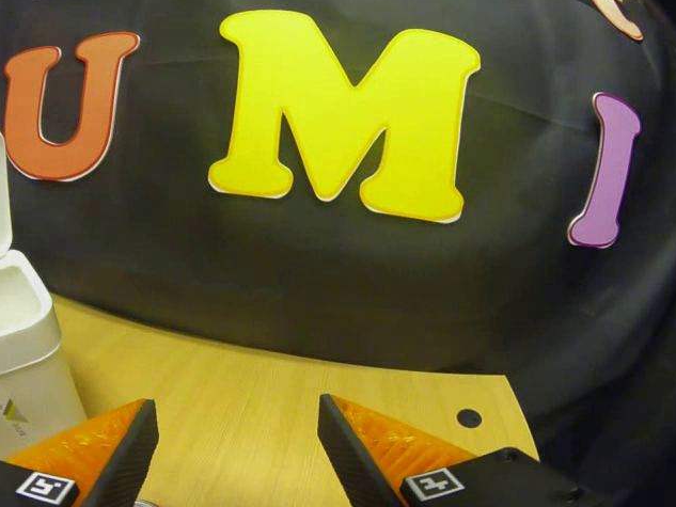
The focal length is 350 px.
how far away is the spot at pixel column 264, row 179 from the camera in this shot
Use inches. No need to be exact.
The spot at pixel column 264, row 179 sits about 18 inches away.
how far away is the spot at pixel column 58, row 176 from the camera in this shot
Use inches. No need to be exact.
Maybe 17 inches.
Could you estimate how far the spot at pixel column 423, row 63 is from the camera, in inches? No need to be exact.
It's roughly 16 inches from the lens.
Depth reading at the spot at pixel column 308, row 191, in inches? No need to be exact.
About 18 inches from the camera.
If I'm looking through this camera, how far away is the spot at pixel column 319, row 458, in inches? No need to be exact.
It's about 17 inches away.
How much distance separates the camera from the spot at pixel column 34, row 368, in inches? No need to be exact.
Roughly 8 inches.
